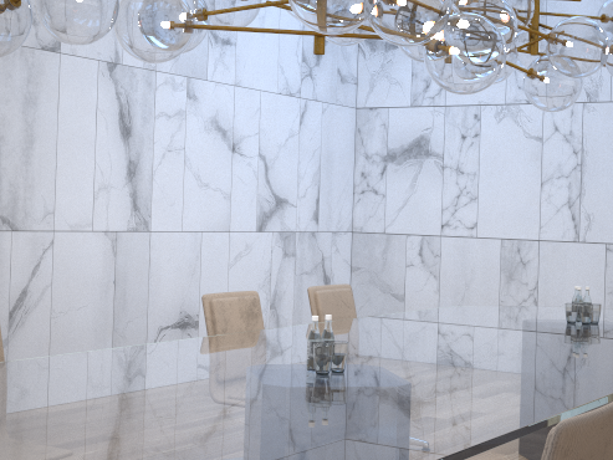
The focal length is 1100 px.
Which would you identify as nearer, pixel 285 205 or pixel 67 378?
pixel 67 378

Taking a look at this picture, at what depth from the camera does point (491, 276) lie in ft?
33.6

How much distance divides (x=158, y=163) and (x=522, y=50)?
3611mm

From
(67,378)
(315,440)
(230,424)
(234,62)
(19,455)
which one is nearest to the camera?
(19,455)

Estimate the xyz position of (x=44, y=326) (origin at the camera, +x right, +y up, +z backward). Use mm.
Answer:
(-1821, -668, -7745)

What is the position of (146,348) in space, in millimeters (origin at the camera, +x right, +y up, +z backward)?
(-691, -511, -4799)

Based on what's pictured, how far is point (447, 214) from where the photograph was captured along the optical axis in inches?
414

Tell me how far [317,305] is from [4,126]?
2.47 metres

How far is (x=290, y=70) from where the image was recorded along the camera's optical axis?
10.1 m

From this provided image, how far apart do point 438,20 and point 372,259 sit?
7.50m

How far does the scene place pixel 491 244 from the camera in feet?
33.6

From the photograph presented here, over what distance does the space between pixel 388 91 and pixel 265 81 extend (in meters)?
1.61

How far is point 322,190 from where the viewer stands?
10.6 m

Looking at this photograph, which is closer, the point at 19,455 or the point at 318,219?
the point at 19,455

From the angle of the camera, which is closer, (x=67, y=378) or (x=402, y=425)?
(x=402, y=425)

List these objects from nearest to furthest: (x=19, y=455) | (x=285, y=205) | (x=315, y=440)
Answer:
(x=19, y=455)
(x=315, y=440)
(x=285, y=205)

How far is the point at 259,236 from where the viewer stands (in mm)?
9796

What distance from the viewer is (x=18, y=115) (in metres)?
7.47

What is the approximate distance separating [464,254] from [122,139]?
12.0 feet

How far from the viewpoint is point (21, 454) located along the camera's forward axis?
108 inches

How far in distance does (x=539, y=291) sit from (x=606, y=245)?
0.75m

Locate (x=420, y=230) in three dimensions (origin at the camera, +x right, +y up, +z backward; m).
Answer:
(1.11, -0.01, -10.67)

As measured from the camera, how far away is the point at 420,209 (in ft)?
35.0
